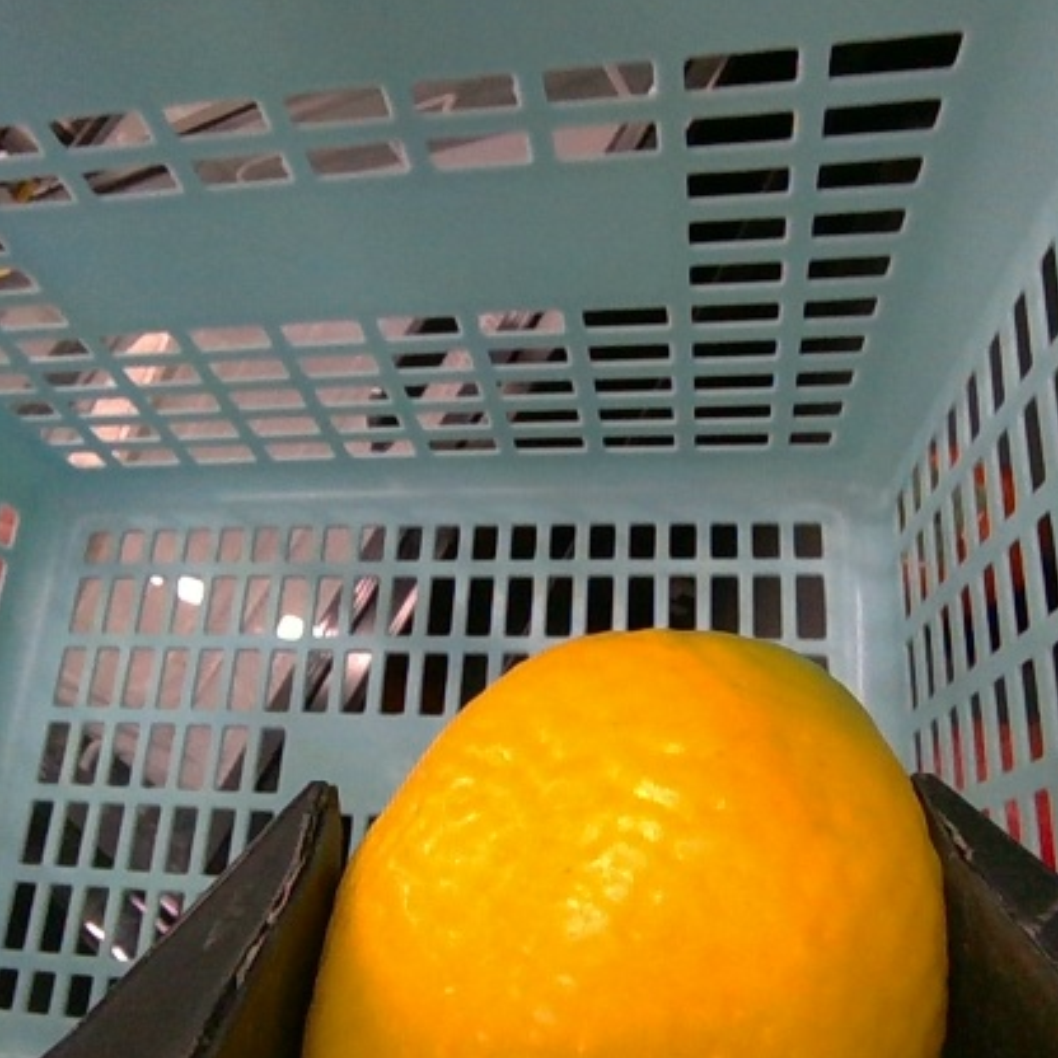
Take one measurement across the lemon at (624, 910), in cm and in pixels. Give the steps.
Actual span ≈ 5.1 cm
Edge pixels: (334, 910), (944, 910)
Apparent span = 944 - 334 = 610 px
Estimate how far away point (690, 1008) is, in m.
0.07
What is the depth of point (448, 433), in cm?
35.0
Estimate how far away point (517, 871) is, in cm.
7.7
